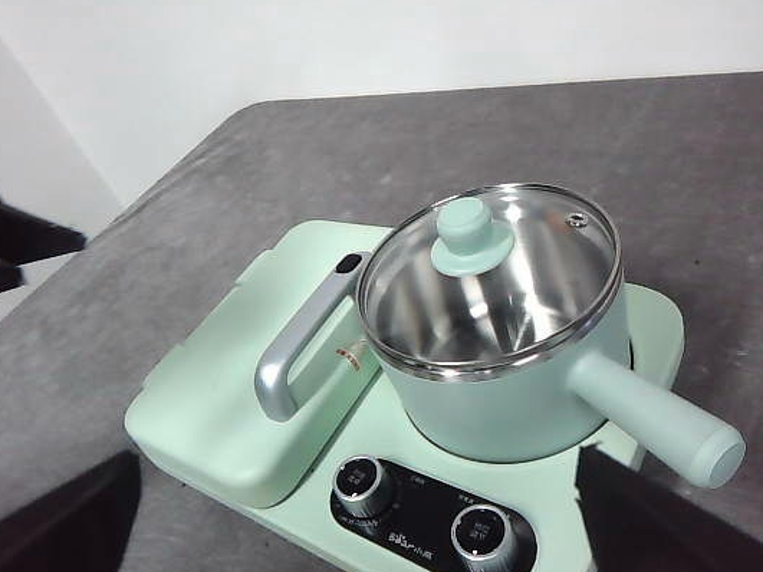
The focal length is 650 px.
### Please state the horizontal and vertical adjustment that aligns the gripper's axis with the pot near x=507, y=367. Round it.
Right: 0.08 meters, down: 0.07 meters.

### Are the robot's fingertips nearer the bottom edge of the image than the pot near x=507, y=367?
Yes.

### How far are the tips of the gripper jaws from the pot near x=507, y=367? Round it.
About 0.22 meters.

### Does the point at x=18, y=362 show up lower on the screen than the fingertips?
No.

